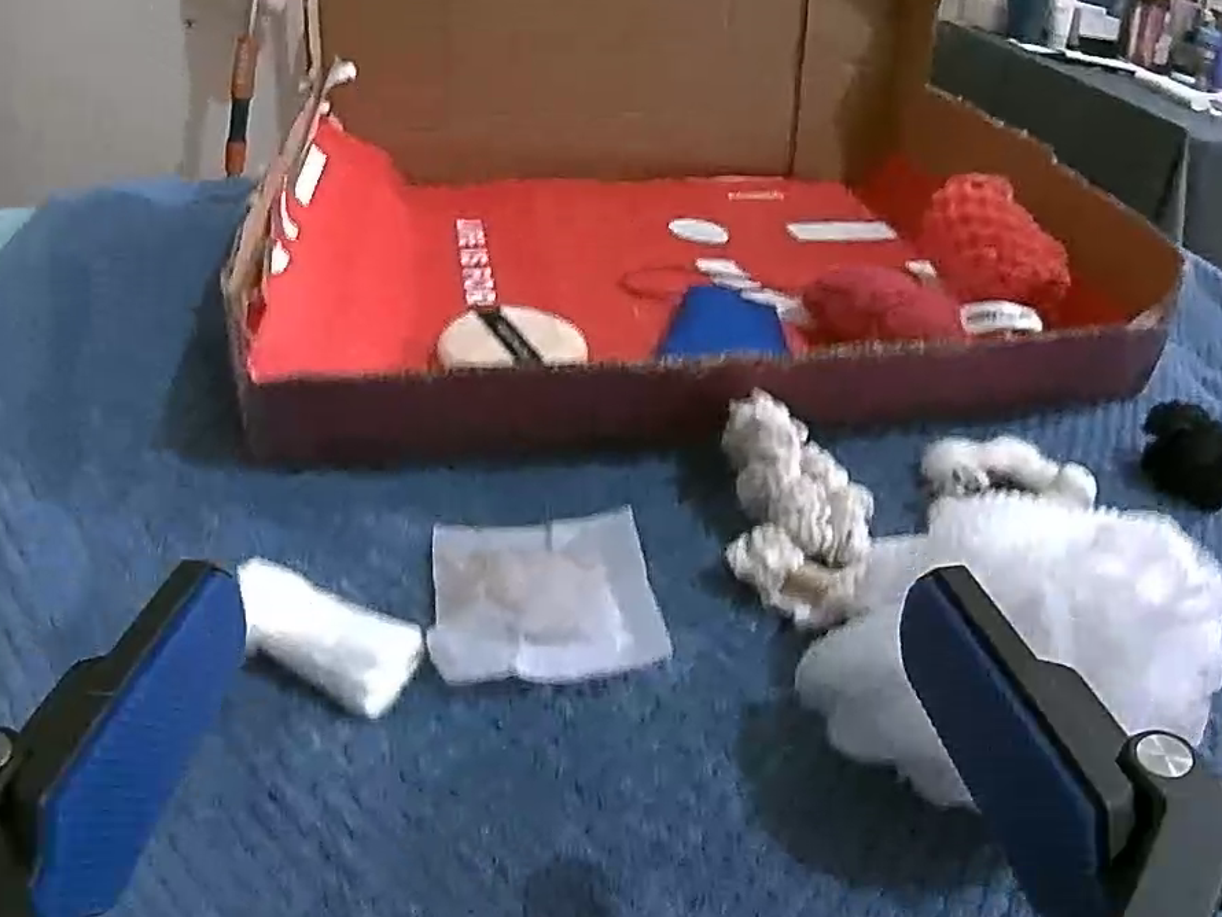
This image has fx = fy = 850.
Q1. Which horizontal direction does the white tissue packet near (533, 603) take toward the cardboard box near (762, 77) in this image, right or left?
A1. right

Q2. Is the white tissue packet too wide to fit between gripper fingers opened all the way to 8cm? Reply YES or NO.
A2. NO

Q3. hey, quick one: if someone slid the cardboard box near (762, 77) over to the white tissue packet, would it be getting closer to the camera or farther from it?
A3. closer

